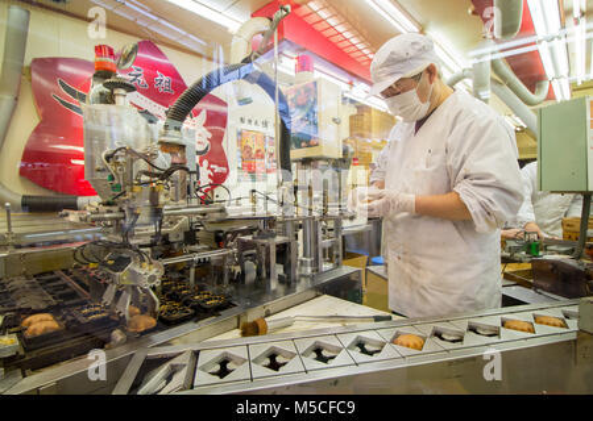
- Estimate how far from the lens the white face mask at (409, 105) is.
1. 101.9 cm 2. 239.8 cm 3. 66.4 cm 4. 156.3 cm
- 1. 101.9 cm
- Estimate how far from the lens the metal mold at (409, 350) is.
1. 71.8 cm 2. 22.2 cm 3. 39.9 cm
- 1. 71.8 cm
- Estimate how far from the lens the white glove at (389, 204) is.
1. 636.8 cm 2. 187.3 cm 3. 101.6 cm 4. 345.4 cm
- 3. 101.6 cm
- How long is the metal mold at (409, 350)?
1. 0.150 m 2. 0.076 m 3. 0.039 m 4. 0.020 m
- 1. 0.150 m
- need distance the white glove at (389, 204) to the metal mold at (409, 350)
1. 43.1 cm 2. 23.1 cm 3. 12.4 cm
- 1. 43.1 cm
